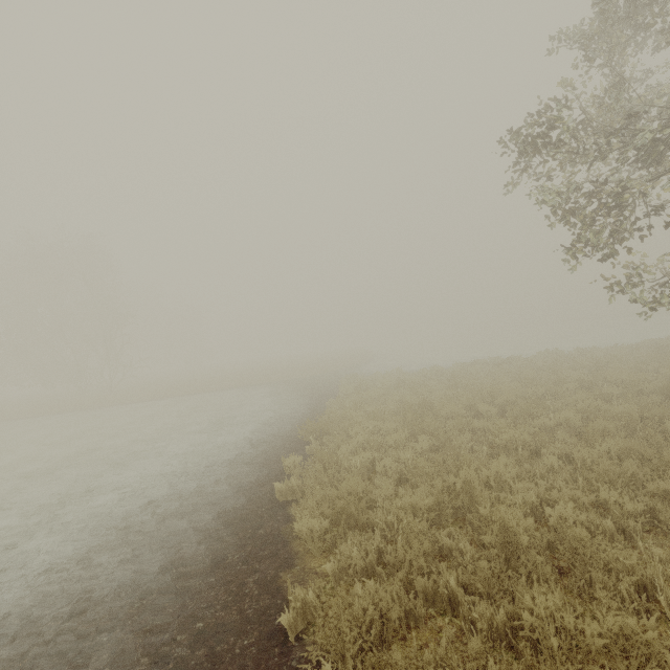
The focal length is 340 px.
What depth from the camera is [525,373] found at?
44.8 feet

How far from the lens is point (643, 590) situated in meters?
3.32

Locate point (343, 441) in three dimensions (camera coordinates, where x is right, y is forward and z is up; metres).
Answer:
(0.22, 8.38, -2.66)

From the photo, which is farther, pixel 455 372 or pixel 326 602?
pixel 455 372

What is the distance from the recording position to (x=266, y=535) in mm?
5355

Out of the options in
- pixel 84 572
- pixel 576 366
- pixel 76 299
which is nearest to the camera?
pixel 84 572

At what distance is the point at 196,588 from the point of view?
4.36 metres

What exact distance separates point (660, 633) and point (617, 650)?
0.69m

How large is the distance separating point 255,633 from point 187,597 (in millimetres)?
1241

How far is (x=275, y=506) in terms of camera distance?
6289 mm

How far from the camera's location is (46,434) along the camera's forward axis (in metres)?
17.6

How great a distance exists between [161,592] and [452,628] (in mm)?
3642

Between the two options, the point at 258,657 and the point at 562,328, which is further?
the point at 562,328

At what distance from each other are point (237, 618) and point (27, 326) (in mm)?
34743

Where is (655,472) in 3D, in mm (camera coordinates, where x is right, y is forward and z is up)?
(4725, 4934, -2027)

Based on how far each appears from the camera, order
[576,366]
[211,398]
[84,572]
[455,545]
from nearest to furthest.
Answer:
[455,545]
[84,572]
[576,366]
[211,398]

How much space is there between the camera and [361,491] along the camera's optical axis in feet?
17.7

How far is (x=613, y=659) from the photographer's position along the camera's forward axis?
2.83 meters

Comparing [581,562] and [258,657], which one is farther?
[581,562]

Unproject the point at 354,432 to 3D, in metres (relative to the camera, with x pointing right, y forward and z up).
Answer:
(0.49, 8.53, -2.49)

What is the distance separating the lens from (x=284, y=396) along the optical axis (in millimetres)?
19359
